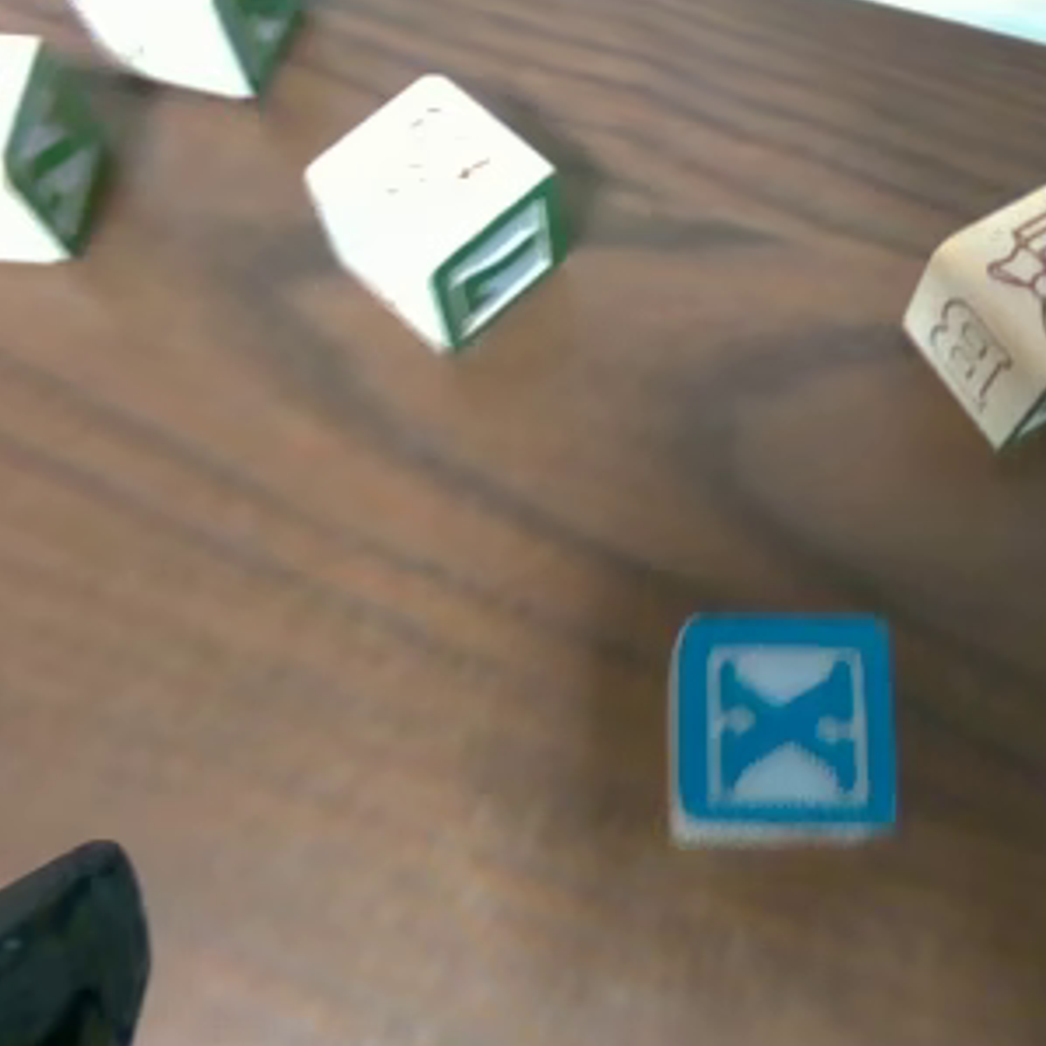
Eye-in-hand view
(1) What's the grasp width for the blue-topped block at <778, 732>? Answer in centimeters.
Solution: 3.1
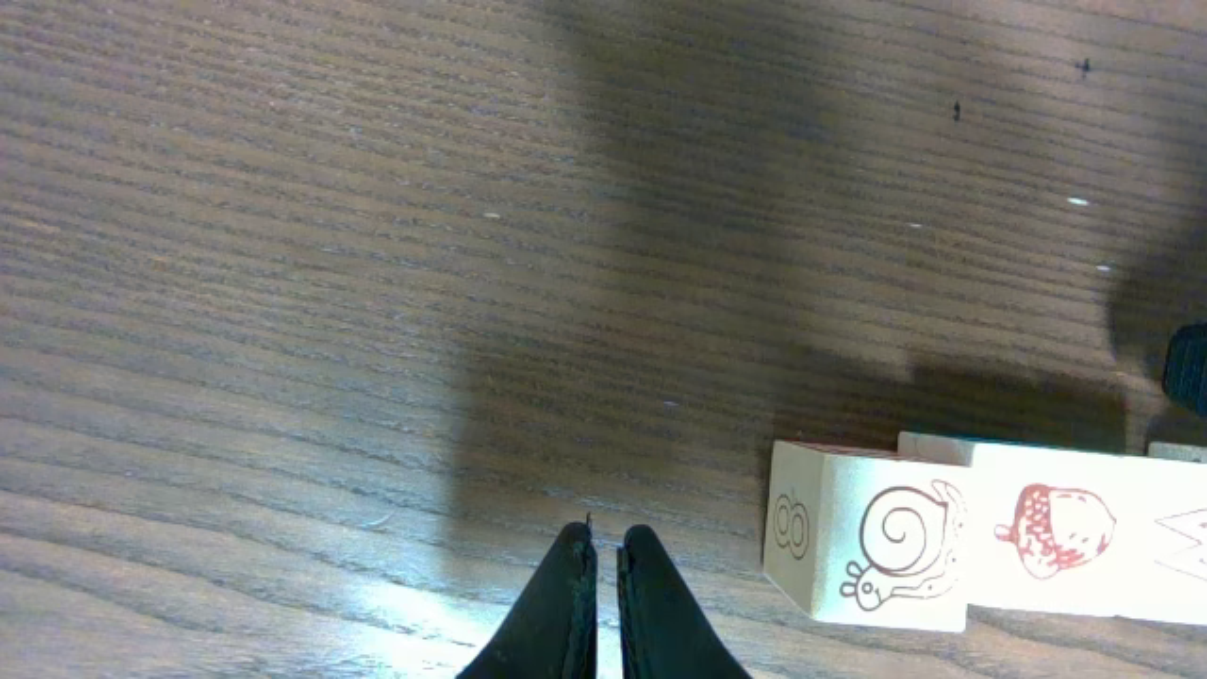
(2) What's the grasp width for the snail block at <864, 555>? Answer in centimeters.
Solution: 3.8
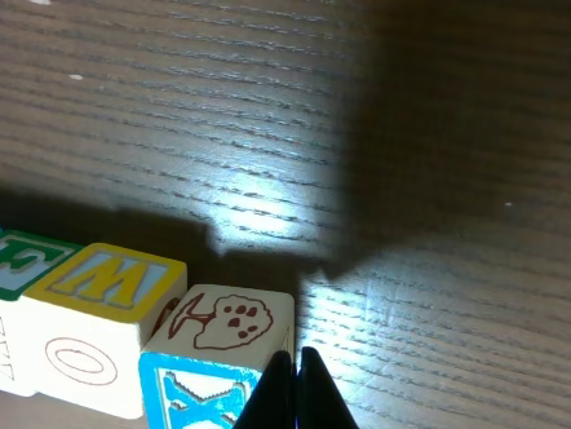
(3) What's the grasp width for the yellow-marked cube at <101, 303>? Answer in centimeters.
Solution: 3.0
